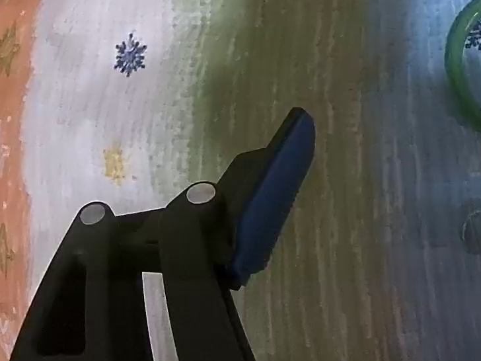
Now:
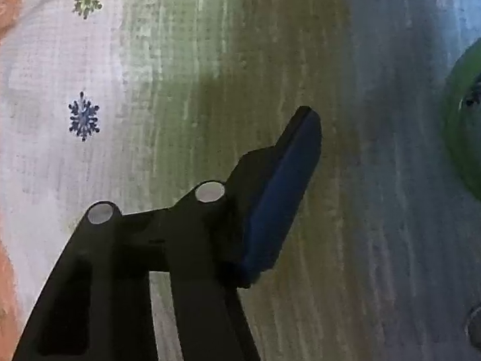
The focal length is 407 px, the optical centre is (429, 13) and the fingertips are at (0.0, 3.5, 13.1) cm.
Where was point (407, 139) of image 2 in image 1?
[417, 72]
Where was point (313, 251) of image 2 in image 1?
[335, 162]
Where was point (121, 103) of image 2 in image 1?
[169, 42]
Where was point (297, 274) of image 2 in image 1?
[320, 183]
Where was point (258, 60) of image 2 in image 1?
[297, 8]
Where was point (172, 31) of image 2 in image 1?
out of view
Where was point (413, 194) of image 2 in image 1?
[421, 117]
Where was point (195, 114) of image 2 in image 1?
[239, 50]
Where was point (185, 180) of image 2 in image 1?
[227, 103]
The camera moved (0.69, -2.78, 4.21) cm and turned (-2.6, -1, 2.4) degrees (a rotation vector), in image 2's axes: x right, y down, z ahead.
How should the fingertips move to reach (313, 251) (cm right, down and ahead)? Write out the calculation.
Same point in image 1: (335, 162)
Lens distortion: too large to triangulate
Estimated depth ≈ 12.3 cm
Right of the camera ≈ -4.1 cm
Down from the camera ≈ 8.5 cm
From the fingertips = (right, down, depth) - fingertips = (-4.1, 8.5, 12.3) - (0.0, 3.5, 13.1) = (-4.1, 5.0, -0.8) cm
Would closing now pinch that exact spot? no
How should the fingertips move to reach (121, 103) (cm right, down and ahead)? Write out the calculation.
Same point in image 1: (169, 42)
Lens distortion: too large to triangulate
Estimated depth ≈ 13.8 cm
Right of the camera ≈ -13.6 cm
Down from the camera ≈ 4.0 cm
From the fingertips = (right, down, depth) - fingertips = (-13.6, 4.0, 13.8) - (0.0, 3.5, 13.1) = (-13.6, 0.5, 0.7) cm
Would closing now pinch that exact spot? no
